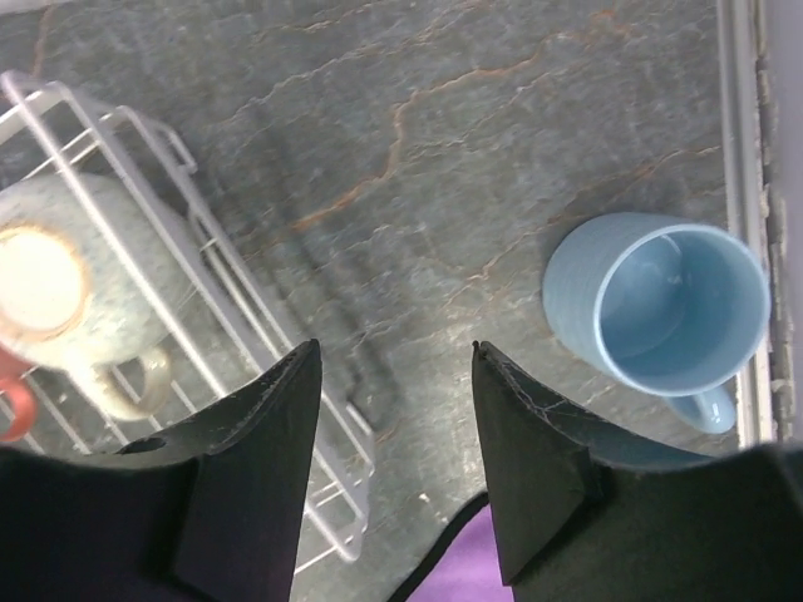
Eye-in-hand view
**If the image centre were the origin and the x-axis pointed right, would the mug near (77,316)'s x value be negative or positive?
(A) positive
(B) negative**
B

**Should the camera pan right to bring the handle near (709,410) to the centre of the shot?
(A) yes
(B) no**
A

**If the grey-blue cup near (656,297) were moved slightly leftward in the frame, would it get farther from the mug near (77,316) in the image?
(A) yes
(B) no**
B

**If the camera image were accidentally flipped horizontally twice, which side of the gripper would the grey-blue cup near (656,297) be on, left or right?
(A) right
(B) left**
A

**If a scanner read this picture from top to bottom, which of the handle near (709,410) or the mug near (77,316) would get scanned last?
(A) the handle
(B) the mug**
A

